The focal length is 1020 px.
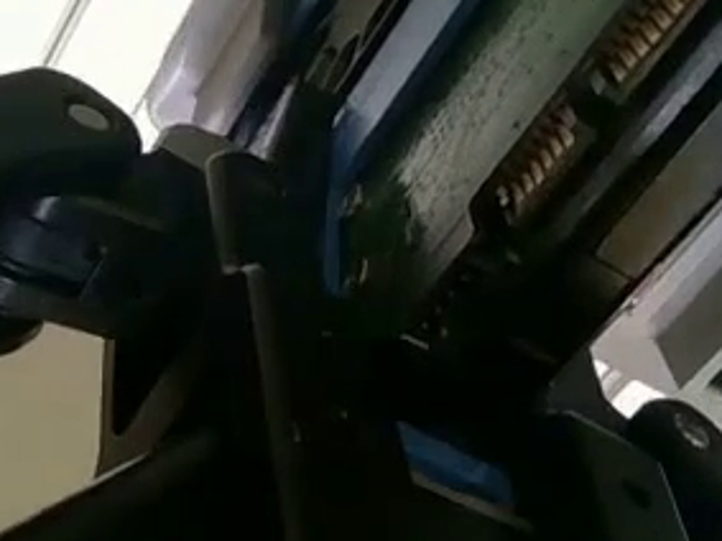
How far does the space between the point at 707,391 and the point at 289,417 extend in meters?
0.205

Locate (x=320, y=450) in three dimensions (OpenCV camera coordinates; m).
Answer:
(-0.003, 0.015, 0.084)

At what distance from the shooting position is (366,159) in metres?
0.133

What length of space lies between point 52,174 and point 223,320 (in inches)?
0.91

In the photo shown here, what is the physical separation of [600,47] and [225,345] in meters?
0.048

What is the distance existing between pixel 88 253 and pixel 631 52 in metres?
0.060

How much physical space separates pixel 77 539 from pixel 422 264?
0.173 feet

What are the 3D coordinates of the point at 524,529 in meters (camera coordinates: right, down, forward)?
(0.015, 0.025, 0.099)

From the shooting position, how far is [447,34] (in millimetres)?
125

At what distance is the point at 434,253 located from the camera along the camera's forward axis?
0.113m

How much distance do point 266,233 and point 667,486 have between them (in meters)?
0.049

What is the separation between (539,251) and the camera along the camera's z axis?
10.8 cm

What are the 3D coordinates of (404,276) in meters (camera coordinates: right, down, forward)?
(0.005, 0.001, 0.116)

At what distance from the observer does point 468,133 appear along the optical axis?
0.115 meters

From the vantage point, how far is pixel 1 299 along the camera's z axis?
0.106 meters

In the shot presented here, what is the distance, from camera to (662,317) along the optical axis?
269 millimetres

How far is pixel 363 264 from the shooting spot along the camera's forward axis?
124 mm

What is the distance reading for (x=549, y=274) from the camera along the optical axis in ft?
0.358
